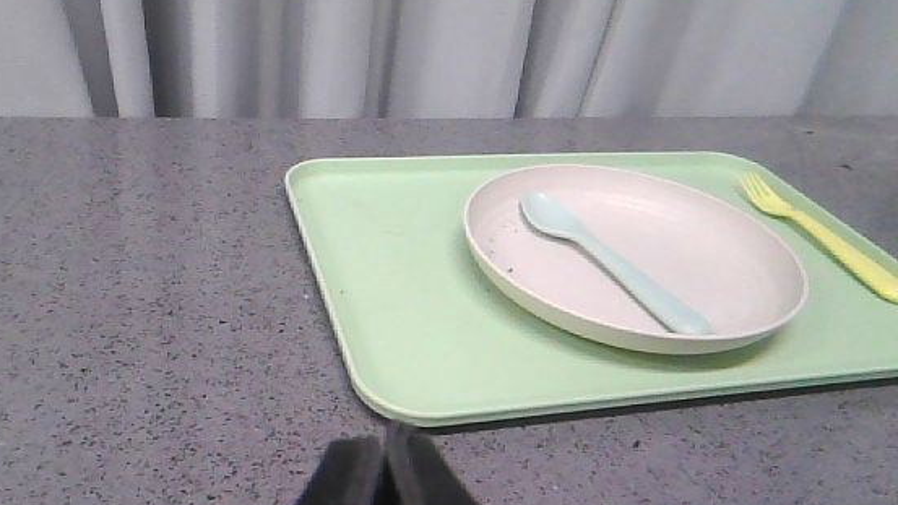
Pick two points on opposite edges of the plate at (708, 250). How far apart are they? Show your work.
Real span ≈ 19.2 cm
Opposite edges: (466, 218), (803, 303)
Span in pixels = √((803 - 466)² + (303 - 218)²) = 348 px
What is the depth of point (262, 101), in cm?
67.4
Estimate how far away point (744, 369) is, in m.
0.42
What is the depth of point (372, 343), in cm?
41.4
